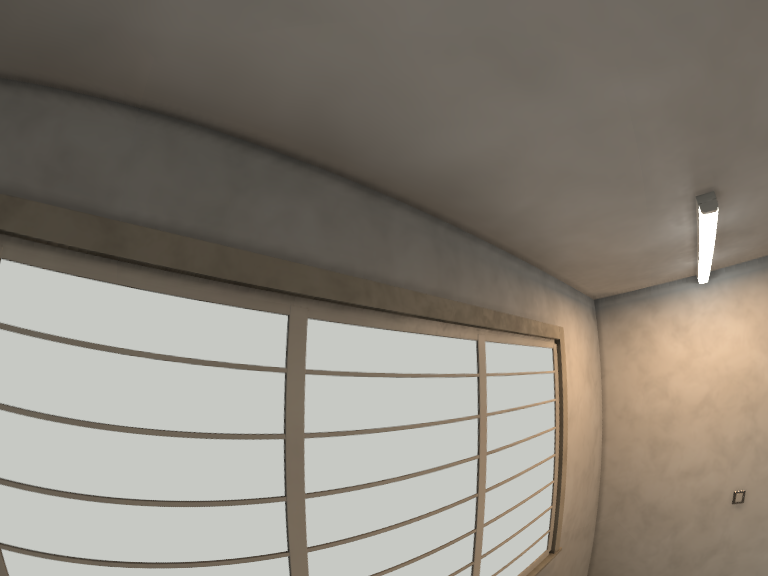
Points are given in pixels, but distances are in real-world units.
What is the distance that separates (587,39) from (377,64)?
0.359 meters

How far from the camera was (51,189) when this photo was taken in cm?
37.6

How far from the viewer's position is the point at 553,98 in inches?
20.56

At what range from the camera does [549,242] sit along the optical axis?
1.175 metres

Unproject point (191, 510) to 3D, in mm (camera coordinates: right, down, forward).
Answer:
(-325, 376, 423)

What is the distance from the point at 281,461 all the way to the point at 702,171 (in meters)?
1.273

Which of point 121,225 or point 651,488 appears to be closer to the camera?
point 121,225

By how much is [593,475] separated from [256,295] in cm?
216.9

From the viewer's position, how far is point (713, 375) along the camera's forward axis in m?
1.281

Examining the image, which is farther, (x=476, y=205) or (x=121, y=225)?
(x=476, y=205)

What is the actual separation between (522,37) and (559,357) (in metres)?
1.320

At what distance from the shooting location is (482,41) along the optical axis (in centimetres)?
42.4

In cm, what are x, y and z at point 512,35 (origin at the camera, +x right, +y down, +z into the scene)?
(20.1, -39.6, 40.3)

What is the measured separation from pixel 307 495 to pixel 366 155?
731mm

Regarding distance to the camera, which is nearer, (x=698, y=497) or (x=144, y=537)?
(x=144, y=537)

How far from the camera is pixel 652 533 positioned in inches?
49.90

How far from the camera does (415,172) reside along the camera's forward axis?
0.798m

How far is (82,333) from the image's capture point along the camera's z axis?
1.255 ft

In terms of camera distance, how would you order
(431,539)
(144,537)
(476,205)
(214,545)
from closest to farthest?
1. (144,537)
2. (214,545)
3. (431,539)
4. (476,205)

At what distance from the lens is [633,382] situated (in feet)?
5.584

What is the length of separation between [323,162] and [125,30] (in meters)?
0.530

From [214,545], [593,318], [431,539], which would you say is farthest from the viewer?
[593,318]

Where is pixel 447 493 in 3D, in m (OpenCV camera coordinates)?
(0.172, 0.557, 0.795)
